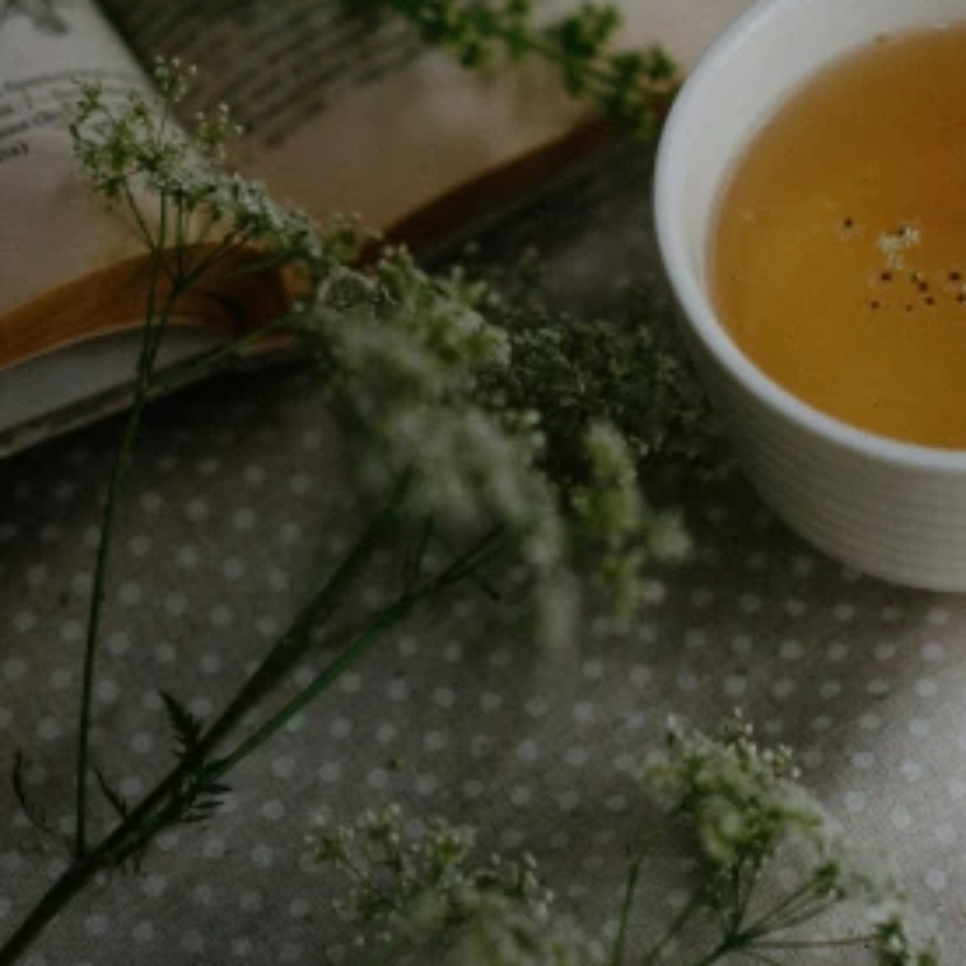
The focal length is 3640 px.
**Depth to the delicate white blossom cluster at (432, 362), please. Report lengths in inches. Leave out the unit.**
18.2

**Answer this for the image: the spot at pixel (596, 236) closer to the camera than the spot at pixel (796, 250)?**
No.

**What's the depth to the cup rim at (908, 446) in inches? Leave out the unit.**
19.1

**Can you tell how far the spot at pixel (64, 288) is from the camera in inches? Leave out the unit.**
20.7

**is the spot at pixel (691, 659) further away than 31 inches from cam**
No.

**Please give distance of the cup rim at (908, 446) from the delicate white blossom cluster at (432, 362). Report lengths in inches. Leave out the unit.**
2.6

